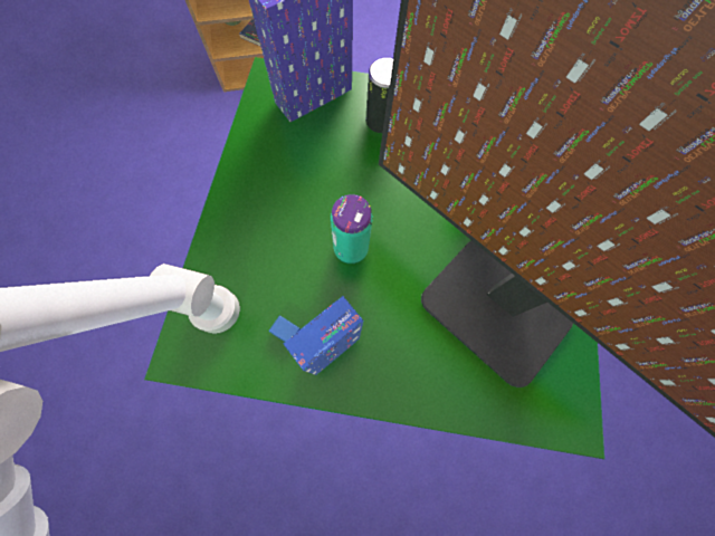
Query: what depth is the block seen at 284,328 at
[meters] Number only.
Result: 0.561
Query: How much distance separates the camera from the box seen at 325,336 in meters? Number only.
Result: 0.407
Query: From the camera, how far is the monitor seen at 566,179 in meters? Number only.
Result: 0.310
